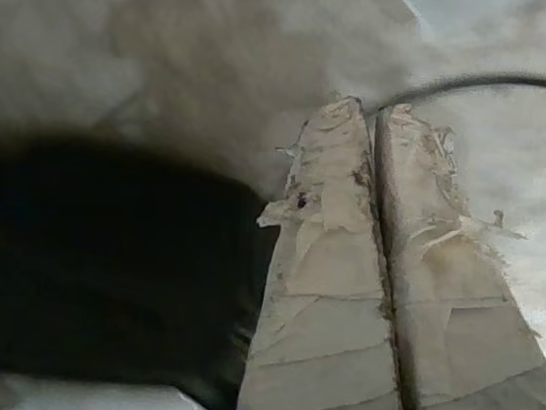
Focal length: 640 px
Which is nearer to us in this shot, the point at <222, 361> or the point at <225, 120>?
point at <222, 361>
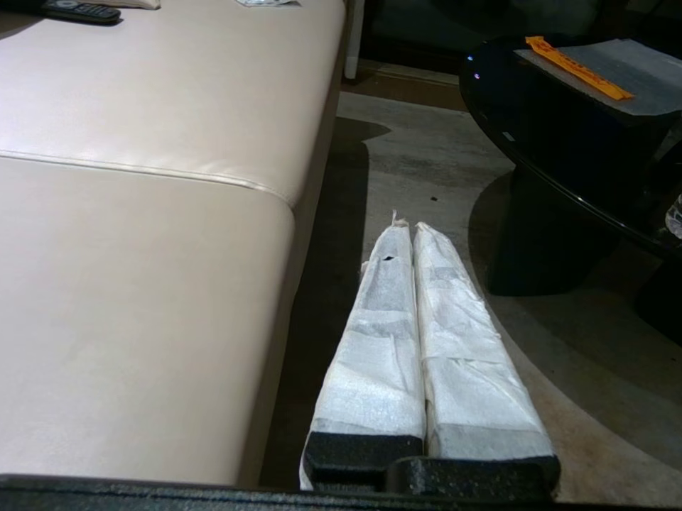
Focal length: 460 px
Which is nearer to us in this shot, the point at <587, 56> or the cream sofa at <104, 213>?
cream sofa at <104, 213>
